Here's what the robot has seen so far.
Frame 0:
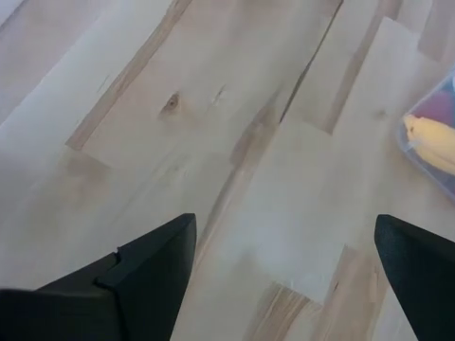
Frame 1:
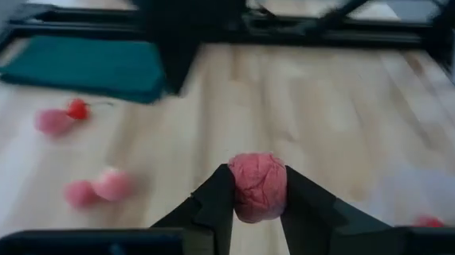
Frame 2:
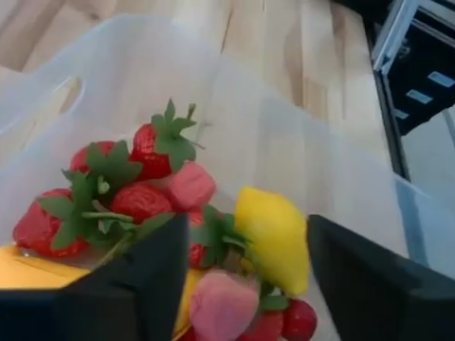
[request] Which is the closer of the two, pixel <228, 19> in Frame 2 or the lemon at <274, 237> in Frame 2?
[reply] the lemon at <274, 237> in Frame 2
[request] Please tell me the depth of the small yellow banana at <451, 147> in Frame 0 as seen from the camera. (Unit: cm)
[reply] 22.3 cm
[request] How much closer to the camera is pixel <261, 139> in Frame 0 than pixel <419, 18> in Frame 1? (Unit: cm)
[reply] 22.3 cm
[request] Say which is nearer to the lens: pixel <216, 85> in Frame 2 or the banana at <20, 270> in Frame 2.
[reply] the banana at <20, 270> in Frame 2
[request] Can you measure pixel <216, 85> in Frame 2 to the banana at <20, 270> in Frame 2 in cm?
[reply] 18.7 cm
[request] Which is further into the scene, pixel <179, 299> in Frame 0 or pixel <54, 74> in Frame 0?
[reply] pixel <54, 74> in Frame 0
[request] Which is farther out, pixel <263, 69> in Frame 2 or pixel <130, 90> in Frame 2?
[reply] pixel <263, 69> in Frame 2
